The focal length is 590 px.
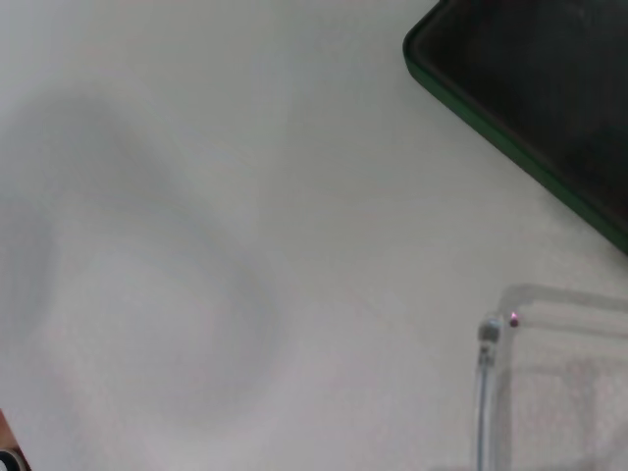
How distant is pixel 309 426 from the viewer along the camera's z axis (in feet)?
0.70

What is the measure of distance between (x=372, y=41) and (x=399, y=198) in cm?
6.7

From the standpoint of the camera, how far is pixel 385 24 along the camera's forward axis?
238 millimetres

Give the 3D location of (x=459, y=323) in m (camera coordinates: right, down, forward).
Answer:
(0.048, 0.029, 0.205)

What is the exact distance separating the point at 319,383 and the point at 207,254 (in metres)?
0.07

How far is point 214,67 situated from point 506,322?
0.16 m

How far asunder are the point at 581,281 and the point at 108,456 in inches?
7.30

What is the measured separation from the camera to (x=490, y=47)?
21.1 cm

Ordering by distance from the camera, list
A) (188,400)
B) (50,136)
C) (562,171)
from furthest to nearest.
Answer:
(50,136) > (188,400) > (562,171)

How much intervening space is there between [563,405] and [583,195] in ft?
0.22

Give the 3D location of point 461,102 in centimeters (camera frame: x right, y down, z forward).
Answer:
(4.9, -4.7, 20.9)

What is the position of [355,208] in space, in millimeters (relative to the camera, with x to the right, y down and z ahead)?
(13, -11, 225)

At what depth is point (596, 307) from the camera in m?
0.19

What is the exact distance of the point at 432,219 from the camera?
215mm

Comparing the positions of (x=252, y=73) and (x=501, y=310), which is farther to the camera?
(x=252, y=73)

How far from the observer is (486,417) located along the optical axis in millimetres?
196

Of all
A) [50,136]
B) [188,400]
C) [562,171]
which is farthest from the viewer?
[50,136]

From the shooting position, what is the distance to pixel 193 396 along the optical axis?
0.749 feet

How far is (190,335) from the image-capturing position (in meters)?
0.23

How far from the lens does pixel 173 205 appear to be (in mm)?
250

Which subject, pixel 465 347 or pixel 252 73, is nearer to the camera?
pixel 465 347

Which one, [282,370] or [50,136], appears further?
[50,136]
